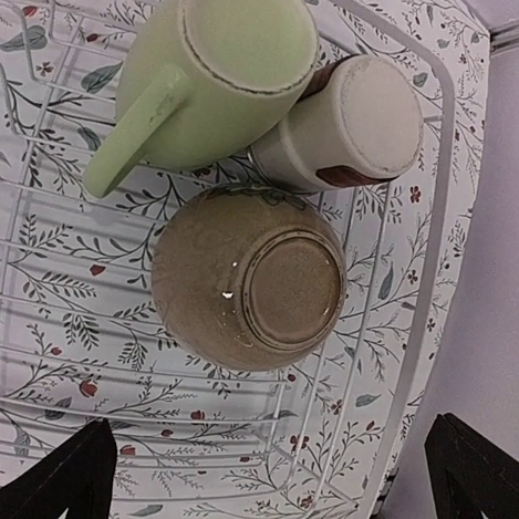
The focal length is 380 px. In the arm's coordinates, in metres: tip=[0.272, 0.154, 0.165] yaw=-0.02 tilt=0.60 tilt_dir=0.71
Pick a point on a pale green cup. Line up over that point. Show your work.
Pale green cup: at (221, 60)
Where the gripper would land: (168, 337)
Gap right in the image ≈ 0.000 m
Gap up in the image ≈ 0.115 m
Image right, in the arm's axes = (cos(yaw), sin(yaw)) = (cos(-0.02), sin(-0.02)) = (1.000, -0.020)
Image up, in the arm's axes = (-sin(yaw), cos(yaw)) = (0.020, 1.000)
Move = gap right × image right + gap up × image up = 0.000 × (1.000, -0.020) + 0.115 × (0.020, 1.000) = (0.002, 0.115) m
New position = tip + move = (0.272, 0.154) + (0.002, 0.115) = (0.274, 0.269) m
Length of the move = √(0.002² + 0.115²) = 0.115 m
Lined up before moving (within 0.02 m)? 0.115 ≥ 0.02, so no
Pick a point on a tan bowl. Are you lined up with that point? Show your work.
Tan bowl: at (248, 267)
Where the gripper would land: (168, 337)
Gap right in the image ≈ 0.026 m
Gap up in the image ≈ 0.042 m
Image right, in the arm's axes = (cos(yaw), sin(yaw)) = (cos(-0.02), sin(-0.02)) = (1.000, -0.020)
Image up, in the arm's axes = (-sin(yaw), cos(yaw)) = (0.020, 1.000)
Move = gap right × image right + gap up × image up = 0.026 × (1.000, -0.020) + 0.042 × (0.020, 1.000) = (0.027, 0.041) m
New position = tip + move = (0.272, 0.154) + (0.027, 0.041) = (0.299, 0.195) m
Length of the move = √(0.027² + 0.041²) = 0.049 m
Lined up (within 0.02 m)? 0.049 ≥ 0.02, so no
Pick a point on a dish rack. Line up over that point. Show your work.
Dish rack: at (234, 436)
Where the gripper would land: (168, 337)
Gap right in the image ≈ 0.051 m
Gap up in the image ≈ -0.098 m
Image right, in the arm's axes = (cos(yaw), sin(yaw)) = (cos(-0.02), sin(-0.02)) = (1.000, -0.020)
Image up, in the arm's axes = (-sin(yaw), cos(yaw)) = (0.020, 1.000)
Move = gap right × image right + gap up × image up = 0.051 × (1.000, -0.020) + (-0.098) × (0.020, 1.000) = (0.049, -0.099) m
New position = tip + move = (0.272, 0.154) + (0.049, -0.099) = (0.321, 0.055) m
Length of the move = √(0.049² + (-0.099)²) = 0.110 m
Lined up before moving (within 0.02 m)? 0.110 ≥ 0.02, so no
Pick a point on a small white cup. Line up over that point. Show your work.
Small white cup: at (351, 134)
Where the gripper would land: (168, 337)
Gap right in the image ≈ 0.068 m
Gap up in the image ≈ 0.100 m
Image right, in the arm's axes = (cos(yaw), sin(yaw)) = (cos(-0.02), sin(-0.02)) = (1.000, -0.020)
Image up, in the arm's axes = (-sin(yaw), cos(yaw)) = (0.020, 1.000)
Move = gap right × image right + gap up × image up = 0.068 × (1.000, -0.020) + 0.100 × (0.020, 1.000) = (0.070, 0.099) m
New position = tip + move = (0.272, 0.154) + (0.070, 0.099) = (0.342, 0.253) m
Length of the move = √(0.070² + 0.099²) = 0.121 m
Lined up before moving (within 0.02 m)? 0.121 ≥ 0.02, so no
